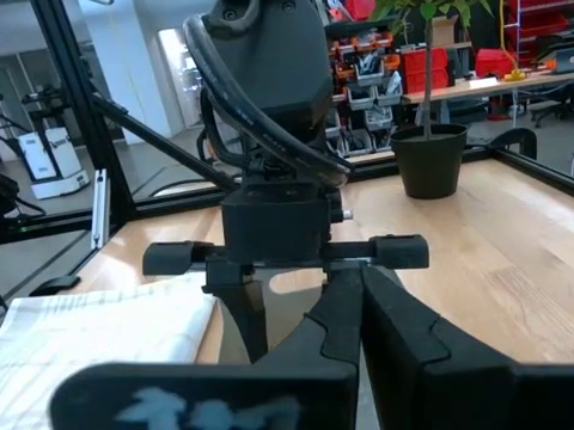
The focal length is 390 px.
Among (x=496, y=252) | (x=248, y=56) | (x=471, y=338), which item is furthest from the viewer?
(x=496, y=252)

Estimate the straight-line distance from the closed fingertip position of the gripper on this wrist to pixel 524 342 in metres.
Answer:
0.26

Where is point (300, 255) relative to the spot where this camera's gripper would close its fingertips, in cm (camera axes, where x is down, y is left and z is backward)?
(0.1, 1.3, -8.5)

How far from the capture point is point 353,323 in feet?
0.23

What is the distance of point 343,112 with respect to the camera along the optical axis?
8.028 feet

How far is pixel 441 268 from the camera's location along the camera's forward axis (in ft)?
1.36

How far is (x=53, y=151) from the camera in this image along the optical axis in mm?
5220

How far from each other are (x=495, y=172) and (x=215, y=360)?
57.2cm

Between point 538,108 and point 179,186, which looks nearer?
point 179,186

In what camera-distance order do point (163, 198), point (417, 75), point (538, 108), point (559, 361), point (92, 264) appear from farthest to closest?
point (538, 108) → point (417, 75) → point (163, 198) → point (92, 264) → point (559, 361)

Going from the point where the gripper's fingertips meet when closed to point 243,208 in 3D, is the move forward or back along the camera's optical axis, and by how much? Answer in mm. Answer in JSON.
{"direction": "forward", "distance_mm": 80}

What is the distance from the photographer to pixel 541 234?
0.43 metres

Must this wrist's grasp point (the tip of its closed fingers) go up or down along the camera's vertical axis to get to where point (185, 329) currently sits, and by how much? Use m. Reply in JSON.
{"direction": "down", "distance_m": 0.087}

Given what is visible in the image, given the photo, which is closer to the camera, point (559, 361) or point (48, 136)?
point (559, 361)

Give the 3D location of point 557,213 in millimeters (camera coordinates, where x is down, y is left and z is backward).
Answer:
(-2, -355, -475)

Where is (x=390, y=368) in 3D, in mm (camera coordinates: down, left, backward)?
(29, -19, -71)

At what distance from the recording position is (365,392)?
0.918 ft

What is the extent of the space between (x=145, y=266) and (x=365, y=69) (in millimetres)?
2239

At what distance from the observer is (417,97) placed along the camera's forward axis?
2.34m

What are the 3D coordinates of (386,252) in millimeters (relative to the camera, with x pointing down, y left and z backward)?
(23, -60, -227)

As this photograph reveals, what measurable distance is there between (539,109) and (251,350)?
5.11 m

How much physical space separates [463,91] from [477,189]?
1.92 metres

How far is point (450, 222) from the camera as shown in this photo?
511mm

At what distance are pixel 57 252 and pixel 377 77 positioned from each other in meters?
2.89

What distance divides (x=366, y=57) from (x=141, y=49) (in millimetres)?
3935

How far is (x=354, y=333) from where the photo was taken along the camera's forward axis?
0.07 meters

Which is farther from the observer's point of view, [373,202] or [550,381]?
[373,202]
